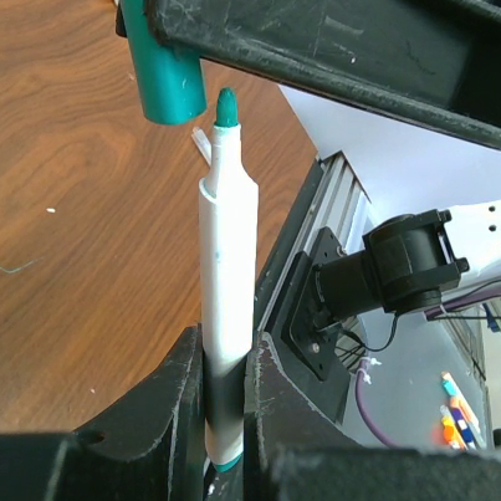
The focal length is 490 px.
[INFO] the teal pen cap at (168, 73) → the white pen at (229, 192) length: 2.6 centimeters.
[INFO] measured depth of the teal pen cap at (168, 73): 8.4 centimeters.
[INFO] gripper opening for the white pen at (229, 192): 1.2 centimeters.
